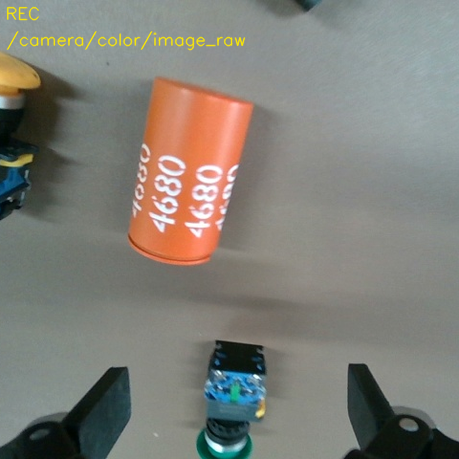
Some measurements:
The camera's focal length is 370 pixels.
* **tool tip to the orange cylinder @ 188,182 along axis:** 7 mm
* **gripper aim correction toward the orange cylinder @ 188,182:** 23 mm left, 85 mm up
